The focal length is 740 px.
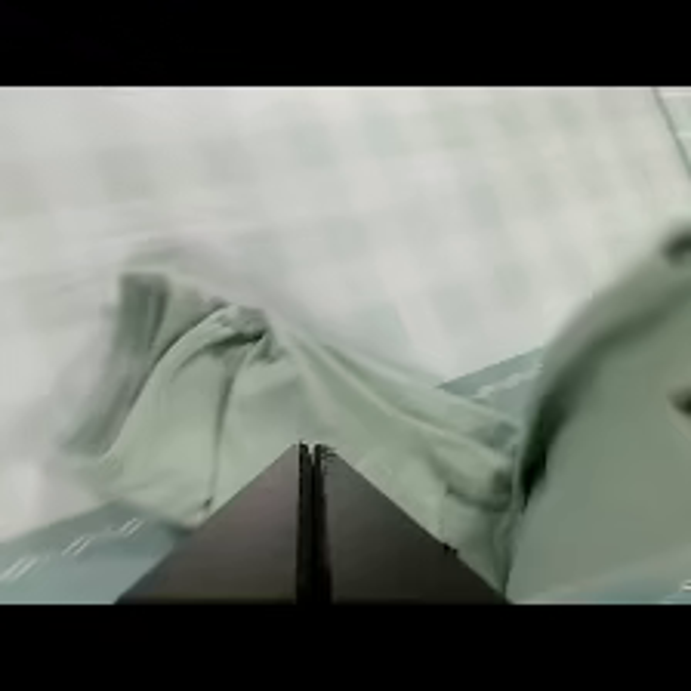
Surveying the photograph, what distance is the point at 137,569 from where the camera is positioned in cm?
45.9

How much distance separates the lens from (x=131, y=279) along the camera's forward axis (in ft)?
1.598

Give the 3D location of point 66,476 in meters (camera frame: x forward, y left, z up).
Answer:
(0.448, 0.155, -0.072)

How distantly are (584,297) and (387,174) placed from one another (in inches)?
8.92

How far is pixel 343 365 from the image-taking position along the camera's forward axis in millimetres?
555

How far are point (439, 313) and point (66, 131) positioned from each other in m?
0.310

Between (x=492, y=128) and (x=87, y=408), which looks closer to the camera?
(x=87, y=408)

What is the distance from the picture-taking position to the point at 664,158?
78.3 centimetres

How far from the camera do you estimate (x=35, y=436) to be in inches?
17.47

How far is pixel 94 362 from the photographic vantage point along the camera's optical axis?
46.7 cm

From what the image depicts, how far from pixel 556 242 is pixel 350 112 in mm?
230

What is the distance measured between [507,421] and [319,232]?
221mm

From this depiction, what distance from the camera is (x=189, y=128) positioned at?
1.734 feet

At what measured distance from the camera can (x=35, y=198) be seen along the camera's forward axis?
1.531 ft

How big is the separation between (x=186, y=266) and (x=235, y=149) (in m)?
0.102

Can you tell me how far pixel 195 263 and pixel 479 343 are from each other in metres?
0.249

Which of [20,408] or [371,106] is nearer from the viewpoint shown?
[20,408]

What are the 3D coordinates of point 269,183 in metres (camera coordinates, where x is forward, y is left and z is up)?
(0.551, 0.039, 0.130)

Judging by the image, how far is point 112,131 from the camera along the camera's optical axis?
0.500 m

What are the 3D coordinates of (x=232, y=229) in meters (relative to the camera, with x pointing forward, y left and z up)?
(0.529, 0.064, 0.091)
